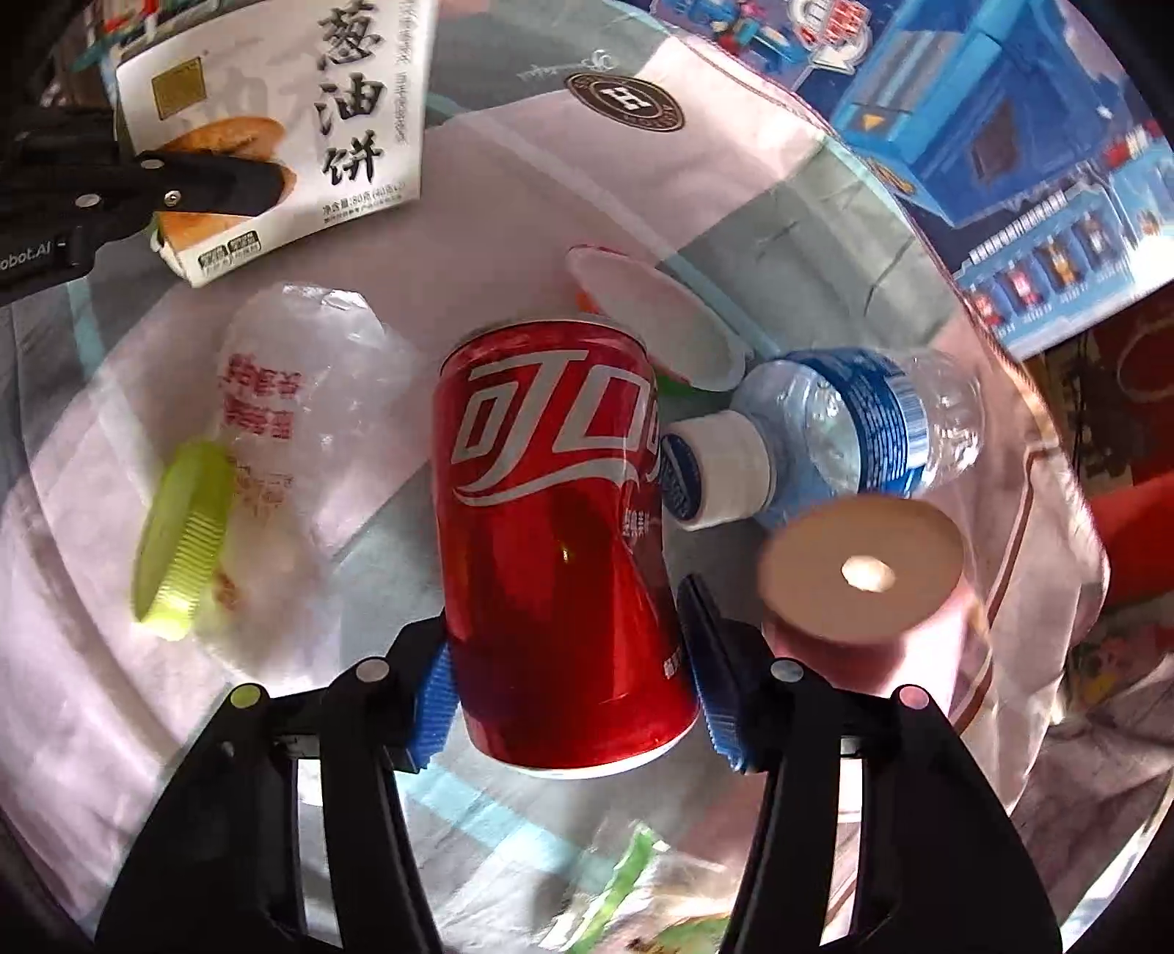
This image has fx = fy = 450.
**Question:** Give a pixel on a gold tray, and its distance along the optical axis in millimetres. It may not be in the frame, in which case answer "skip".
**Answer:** skip

